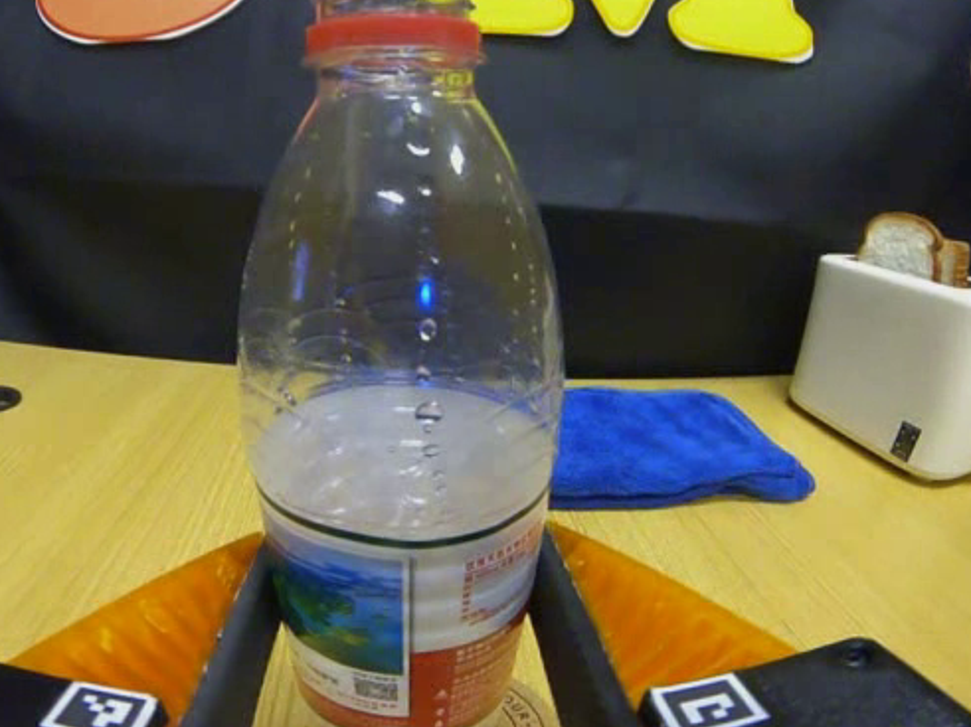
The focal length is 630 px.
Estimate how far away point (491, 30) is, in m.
0.458
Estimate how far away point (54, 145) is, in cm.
51.0
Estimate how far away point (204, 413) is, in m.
0.435
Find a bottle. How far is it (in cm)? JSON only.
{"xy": [402, 352], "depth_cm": 9.4}
